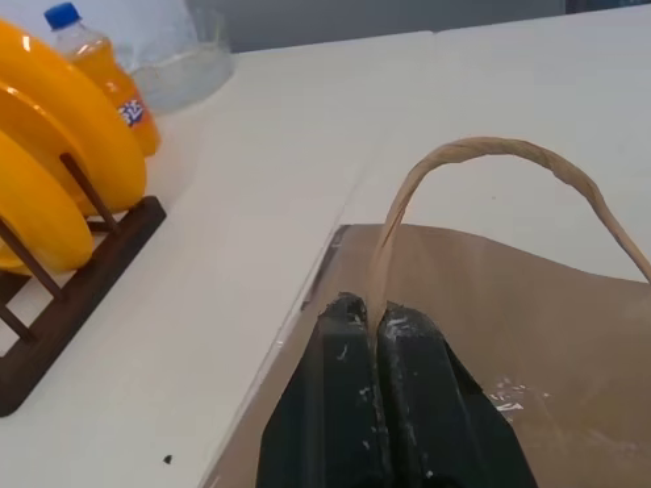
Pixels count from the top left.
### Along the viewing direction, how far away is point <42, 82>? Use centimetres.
Approximately 32.9 cm.

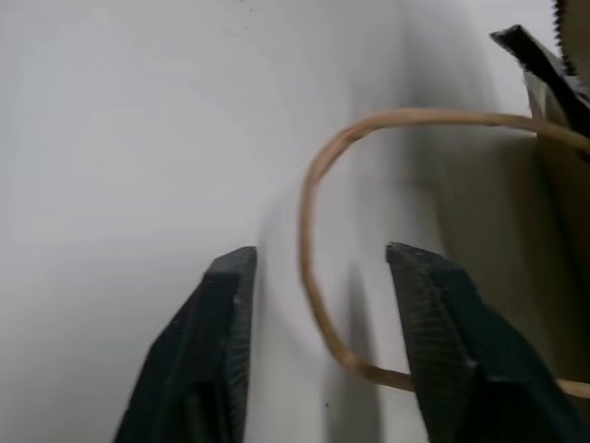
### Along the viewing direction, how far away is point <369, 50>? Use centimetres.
Approximately 16.7 cm.

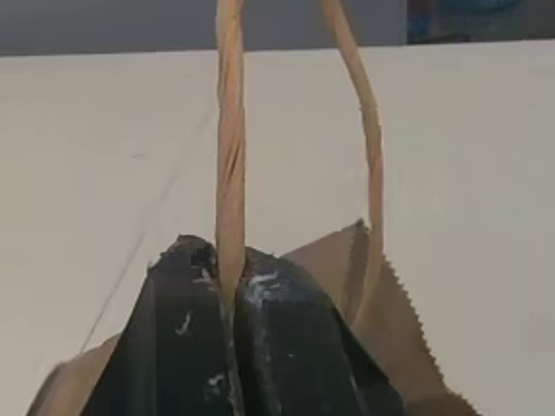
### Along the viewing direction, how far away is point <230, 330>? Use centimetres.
Approximately 7.5 cm.

